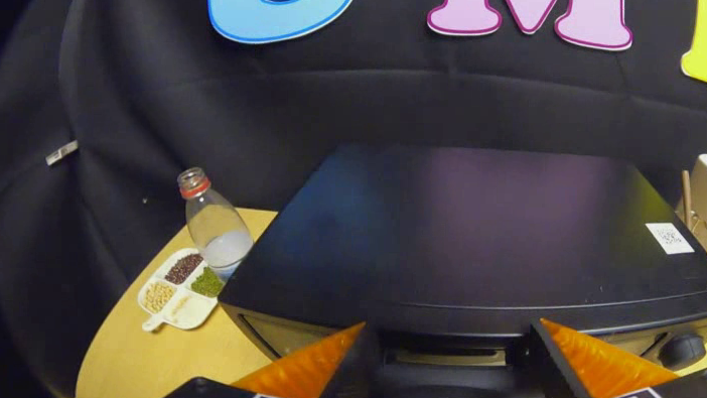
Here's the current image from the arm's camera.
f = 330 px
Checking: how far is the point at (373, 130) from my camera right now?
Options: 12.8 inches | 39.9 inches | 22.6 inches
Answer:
22.6 inches
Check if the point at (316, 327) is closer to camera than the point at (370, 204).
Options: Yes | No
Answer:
Yes
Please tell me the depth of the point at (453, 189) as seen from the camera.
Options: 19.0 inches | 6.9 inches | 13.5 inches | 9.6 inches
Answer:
9.6 inches
